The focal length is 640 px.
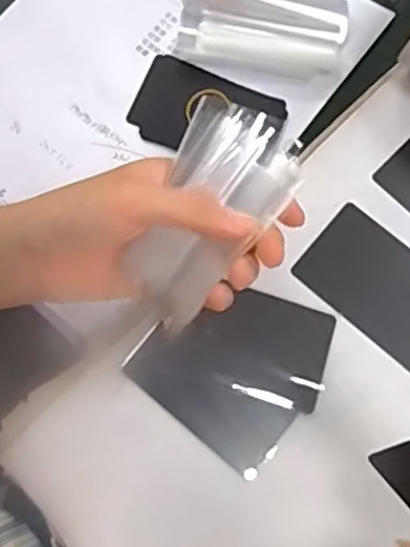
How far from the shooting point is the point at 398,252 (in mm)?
369

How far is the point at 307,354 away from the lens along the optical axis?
0.352 meters

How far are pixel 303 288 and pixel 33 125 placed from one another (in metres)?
0.204

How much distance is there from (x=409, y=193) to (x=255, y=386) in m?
0.139

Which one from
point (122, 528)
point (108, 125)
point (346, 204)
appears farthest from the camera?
point (108, 125)

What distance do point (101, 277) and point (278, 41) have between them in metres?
0.210

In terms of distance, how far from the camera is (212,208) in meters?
0.306

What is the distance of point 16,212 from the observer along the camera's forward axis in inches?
12.57

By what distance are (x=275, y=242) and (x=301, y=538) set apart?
14.8cm

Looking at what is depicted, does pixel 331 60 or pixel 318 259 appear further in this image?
pixel 331 60

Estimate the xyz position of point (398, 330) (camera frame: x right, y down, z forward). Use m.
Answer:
(0.103, 0.029, 0.359)

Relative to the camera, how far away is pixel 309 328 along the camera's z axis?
0.355m

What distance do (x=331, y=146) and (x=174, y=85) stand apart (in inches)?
4.51

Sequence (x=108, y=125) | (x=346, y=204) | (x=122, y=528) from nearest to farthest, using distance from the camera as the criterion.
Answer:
1. (x=122, y=528)
2. (x=346, y=204)
3. (x=108, y=125)

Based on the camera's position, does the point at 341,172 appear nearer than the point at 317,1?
Yes

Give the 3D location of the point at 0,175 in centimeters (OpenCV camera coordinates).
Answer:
(-13.4, -6.4, 40.7)

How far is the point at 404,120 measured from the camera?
0.380m

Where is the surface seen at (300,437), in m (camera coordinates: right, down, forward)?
(0.048, 0.083, 0.343)

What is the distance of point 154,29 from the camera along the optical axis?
0.426 metres

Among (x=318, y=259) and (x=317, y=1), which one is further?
(x=317, y=1)

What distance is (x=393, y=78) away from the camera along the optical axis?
0.385m

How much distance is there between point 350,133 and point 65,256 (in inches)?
7.05

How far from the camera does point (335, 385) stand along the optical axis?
347 mm
